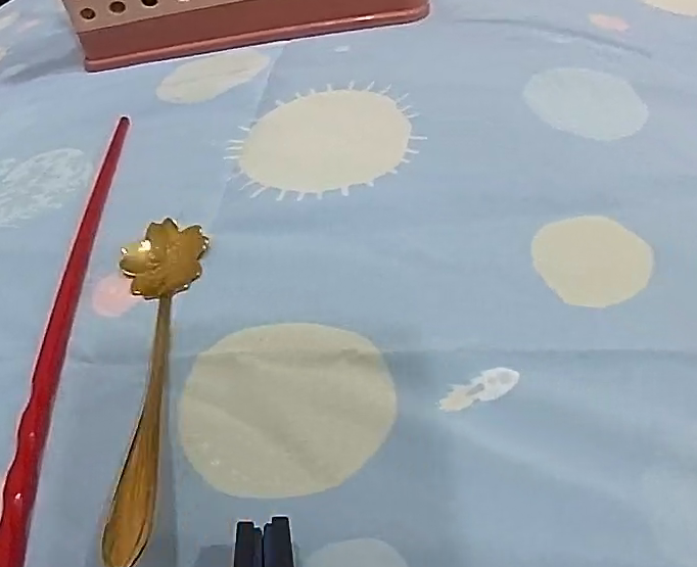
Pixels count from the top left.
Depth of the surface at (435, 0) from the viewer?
It's roughly 302 millimeters from the lens.
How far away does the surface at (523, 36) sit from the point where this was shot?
Close to 262 millimeters.
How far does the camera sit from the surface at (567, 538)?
118 millimeters or so.
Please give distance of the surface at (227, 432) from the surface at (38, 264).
I'd say 107 millimeters.
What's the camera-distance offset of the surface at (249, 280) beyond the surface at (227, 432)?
34 millimeters, approximately.
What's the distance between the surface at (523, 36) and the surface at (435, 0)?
Just about 61 millimeters.
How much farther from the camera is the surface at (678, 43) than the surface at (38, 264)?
It's 52 millimeters farther away.
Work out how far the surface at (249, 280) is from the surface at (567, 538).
They're about 110 millimeters apart.
